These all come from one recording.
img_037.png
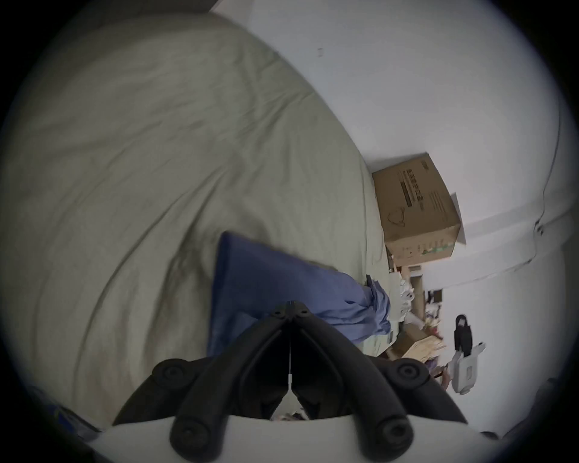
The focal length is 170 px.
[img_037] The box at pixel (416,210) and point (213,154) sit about 108.5 cm from each other.
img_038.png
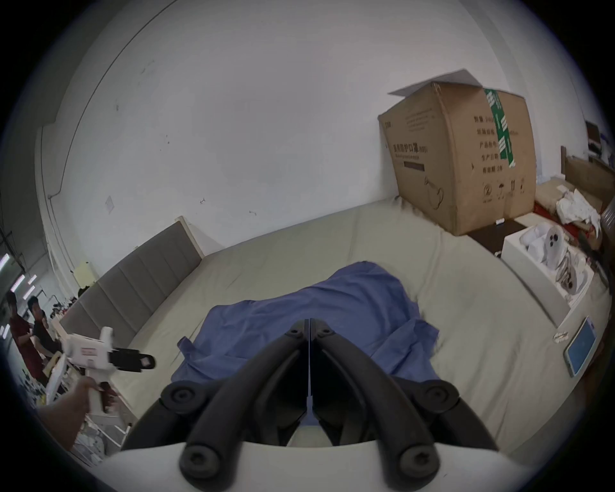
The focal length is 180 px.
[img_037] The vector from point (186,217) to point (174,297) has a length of 7.8 cm.
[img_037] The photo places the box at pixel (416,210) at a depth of 84.6 cm.
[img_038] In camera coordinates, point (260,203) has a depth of 111.8 cm.
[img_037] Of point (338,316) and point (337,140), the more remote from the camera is point (337,140).
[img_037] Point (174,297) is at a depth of 12.5 cm.
